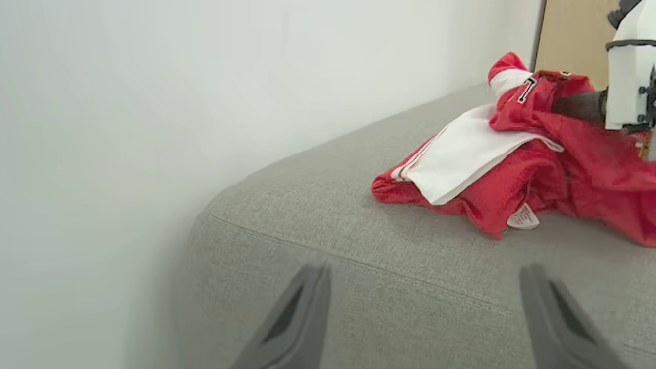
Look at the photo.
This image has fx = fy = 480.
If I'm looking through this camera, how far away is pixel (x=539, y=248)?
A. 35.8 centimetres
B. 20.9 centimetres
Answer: A
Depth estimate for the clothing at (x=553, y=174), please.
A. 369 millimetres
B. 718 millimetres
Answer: A
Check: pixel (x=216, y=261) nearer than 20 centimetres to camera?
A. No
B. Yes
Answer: A
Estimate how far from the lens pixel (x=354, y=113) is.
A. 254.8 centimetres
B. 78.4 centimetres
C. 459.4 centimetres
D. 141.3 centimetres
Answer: B
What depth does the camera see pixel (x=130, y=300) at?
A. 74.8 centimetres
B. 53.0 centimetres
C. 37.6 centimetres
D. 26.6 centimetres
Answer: B
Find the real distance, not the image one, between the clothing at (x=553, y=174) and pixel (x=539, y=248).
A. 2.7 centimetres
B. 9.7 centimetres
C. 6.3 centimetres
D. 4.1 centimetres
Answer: C
